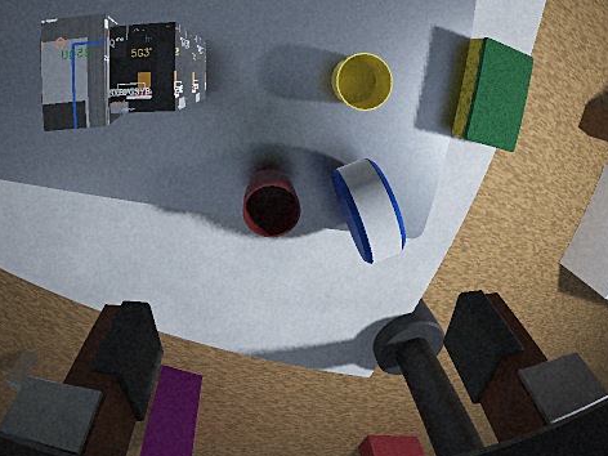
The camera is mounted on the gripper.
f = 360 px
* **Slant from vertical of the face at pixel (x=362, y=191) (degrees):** 43
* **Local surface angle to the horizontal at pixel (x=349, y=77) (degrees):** 0
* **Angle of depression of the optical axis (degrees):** 65
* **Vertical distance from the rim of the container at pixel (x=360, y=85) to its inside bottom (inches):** 1.3
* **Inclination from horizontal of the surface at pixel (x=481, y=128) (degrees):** 0
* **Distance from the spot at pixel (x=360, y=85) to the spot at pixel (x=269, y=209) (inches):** 5.4
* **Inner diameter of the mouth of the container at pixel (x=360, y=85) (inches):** 1.7
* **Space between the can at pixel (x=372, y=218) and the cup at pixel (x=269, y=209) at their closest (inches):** 1.3
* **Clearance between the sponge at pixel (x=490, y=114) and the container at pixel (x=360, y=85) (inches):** 3.3
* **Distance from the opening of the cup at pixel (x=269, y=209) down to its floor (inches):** 1.8
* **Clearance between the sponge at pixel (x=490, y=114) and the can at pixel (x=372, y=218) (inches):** 3.7
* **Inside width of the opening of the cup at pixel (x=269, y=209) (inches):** 1.7
